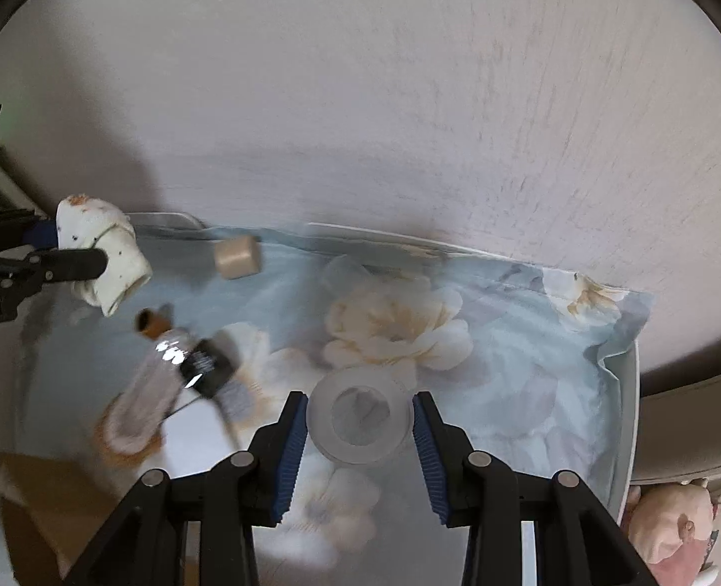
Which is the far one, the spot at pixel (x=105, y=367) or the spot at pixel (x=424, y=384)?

the spot at pixel (x=105, y=367)

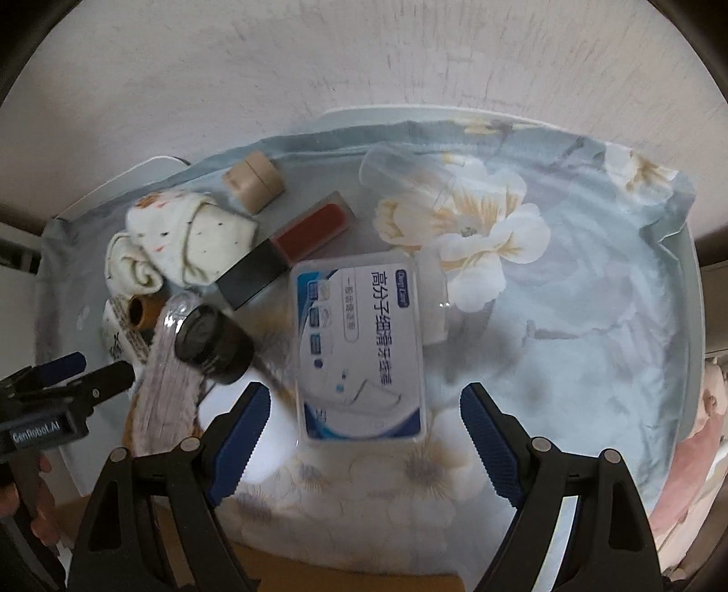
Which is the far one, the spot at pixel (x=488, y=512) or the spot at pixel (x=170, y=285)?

the spot at pixel (x=170, y=285)

